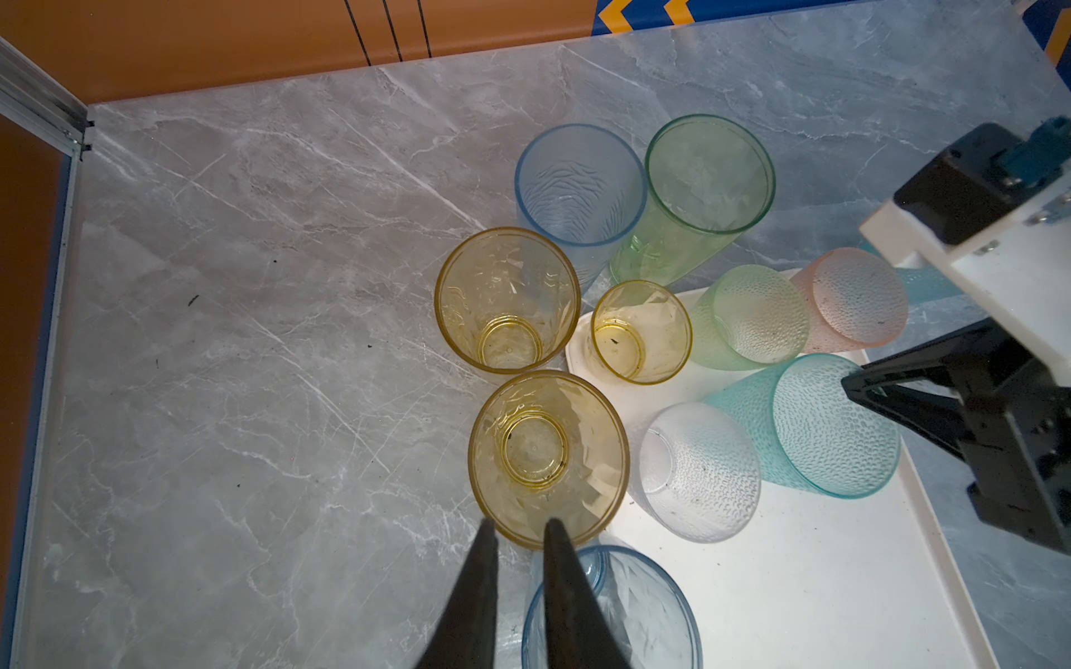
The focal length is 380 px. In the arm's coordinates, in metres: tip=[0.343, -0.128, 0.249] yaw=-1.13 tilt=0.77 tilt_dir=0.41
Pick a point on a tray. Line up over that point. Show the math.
Tray: at (834, 586)
Spot straight below the gripper: (512, 498)
Offset right in the picture ≈ 0.263 m
Offset up in the picture ≈ -0.077 m
Picture right, in the arm's axes = (cos(yaw), sin(yaw)) = (cos(-1.13), sin(-1.13)) = (0.427, -0.904)
Picture up, in the arm's axes = (-sin(yaw), cos(yaw)) = (0.904, 0.427)
Move = offset right × picture right + offset up × picture up = 0.263 × (0.427, -0.904) + (-0.077) × (0.904, 0.427) = (0.043, -0.271) m
Goal = tip + move = (0.343, -0.128) + (0.043, -0.271) = (0.386, -0.399) m
Distance to move = √(0.043² + (-0.271)²) = 0.274 m
Lined up before moving (within 0.02 m)? 0.274 ≥ 0.02, so no
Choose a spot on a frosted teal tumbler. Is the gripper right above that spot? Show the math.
Frosted teal tumbler: at (827, 447)
Spot straight below the gripper: (512, 498)
Offset right in the picture ≈ 0.184 m
Offset up in the picture ≈ 0.023 m
Picture right, in the arm's axes = (cos(yaw), sin(yaw)) = (cos(-1.13), sin(-1.13)) = (0.427, -0.904)
Picture up, in the arm's axes = (-sin(yaw), cos(yaw)) = (0.904, 0.427)
Move = offset right × picture right + offset up × picture up = 0.184 × (0.427, -0.904) + 0.023 × (0.904, 0.427) = (0.099, -0.157) m
Goal = tip + move = (0.343, -0.128) + (0.099, -0.157) = (0.442, -0.285) m
Distance to move = √(0.099² + (-0.157)²) = 0.186 m
Lined up (within 0.02 m)? 0.186 ≥ 0.02, so no
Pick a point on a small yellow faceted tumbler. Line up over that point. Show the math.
Small yellow faceted tumbler: at (641, 326)
Spot straight below the gripper: (512, 498)
Offset right in the picture ≈ 0.118 m
Offset up in the picture ≈ 0.123 m
Picture right, in the arm's axes = (cos(yaw), sin(yaw)) = (cos(-1.13), sin(-1.13)) = (0.427, -0.904)
Picture up, in the arm's axes = (-sin(yaw), cos(yaw)) = (0.904, 0.427)
Move = offset right × picture right + offset up × picture up = 0.118 × (0.427, -0.904) + 0.123 × (0.904, 0.427) = (0.162, -0.054) m
Goal = tip + move = (0.343, -0.128) + (0.162, -0.054) = (0.505, -0.182) m
Distance to move = √(0.162² + (-0.054)²) = 0.171 m
Lined up before moving (within 0.02 m)? 0.171 ≥ 0.02, so no
